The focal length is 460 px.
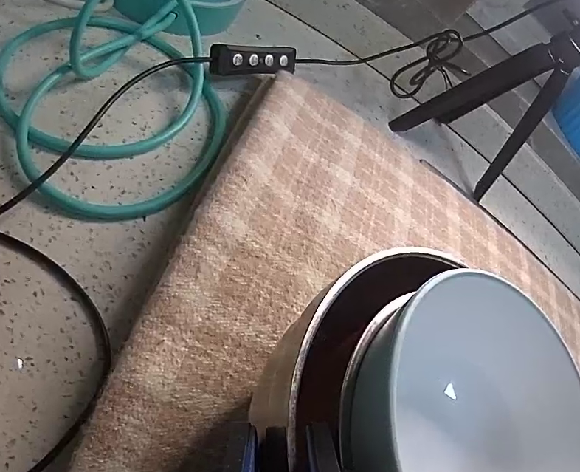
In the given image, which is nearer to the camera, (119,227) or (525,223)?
(119,227)

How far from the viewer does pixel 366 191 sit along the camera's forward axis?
0.279m

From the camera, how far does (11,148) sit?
0.205 metres

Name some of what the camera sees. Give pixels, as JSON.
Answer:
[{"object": "coiled cable", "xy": [112, 123]}]

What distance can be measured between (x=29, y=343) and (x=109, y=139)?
12.4 centimetres

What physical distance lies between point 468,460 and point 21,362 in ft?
0.594

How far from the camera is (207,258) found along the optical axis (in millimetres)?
192

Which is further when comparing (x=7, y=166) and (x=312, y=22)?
(x=312, y=22)

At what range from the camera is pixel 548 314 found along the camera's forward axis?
0.345m

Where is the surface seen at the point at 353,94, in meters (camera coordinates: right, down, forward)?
(0.058, -0.130, 0.399)

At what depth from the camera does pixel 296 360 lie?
0.115 meters

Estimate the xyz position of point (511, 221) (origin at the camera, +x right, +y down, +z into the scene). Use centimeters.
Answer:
(24.0, -2.4, 45.4)

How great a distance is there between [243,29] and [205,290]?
271mm

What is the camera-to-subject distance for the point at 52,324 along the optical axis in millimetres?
176

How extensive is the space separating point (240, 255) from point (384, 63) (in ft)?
1.066

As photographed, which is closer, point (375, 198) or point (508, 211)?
point (375, 198)

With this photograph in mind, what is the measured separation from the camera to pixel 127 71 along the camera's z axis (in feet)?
0.899

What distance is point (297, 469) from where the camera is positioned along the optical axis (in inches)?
4.04
